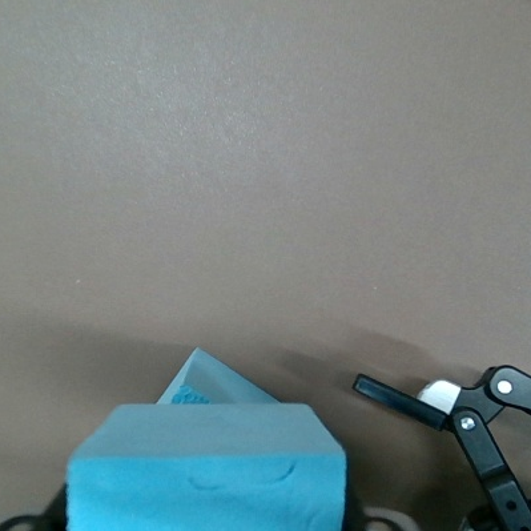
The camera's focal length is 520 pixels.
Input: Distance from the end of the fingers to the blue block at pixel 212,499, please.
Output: 6.0 cm, roughly.
